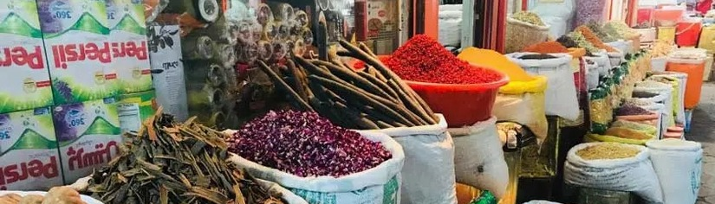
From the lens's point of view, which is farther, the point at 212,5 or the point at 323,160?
the point at 212,5

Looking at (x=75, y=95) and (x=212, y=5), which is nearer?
(x=75, y=95)

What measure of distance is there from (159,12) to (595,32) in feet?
13.2

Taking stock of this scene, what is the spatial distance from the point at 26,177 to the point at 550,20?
14.3ft

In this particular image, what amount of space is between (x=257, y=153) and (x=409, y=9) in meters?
1.56

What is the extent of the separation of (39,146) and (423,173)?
855 millimetres

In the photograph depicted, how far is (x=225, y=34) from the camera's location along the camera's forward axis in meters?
1.46

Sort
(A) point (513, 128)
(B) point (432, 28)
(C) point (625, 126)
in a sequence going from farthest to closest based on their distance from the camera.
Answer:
(C) point (625, 126) > (B) point (432, 28) > (A) point (513, 128)

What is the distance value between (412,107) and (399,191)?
382mm

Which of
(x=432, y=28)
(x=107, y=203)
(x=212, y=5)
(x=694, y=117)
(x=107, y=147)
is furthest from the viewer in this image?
(x=694, y=117)

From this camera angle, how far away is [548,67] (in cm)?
250

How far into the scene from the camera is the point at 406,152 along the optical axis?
1.35 meters

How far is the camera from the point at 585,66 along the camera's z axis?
310 centimetres

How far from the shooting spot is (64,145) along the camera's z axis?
0.96 m

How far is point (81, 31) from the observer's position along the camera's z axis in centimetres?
95

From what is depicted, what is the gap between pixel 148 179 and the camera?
0.87 m

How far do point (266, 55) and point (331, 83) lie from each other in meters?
0.28

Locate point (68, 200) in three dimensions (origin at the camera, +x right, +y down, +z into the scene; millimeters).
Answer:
(-417, 143, 757)

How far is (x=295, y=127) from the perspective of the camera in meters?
1.11

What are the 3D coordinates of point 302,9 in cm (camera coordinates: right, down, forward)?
(-18, -30, 172)

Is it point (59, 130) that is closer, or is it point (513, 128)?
point (59, 130)

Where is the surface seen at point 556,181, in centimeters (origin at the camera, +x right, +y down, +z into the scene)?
(116, 47, 306)

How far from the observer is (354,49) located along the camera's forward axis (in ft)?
5.34
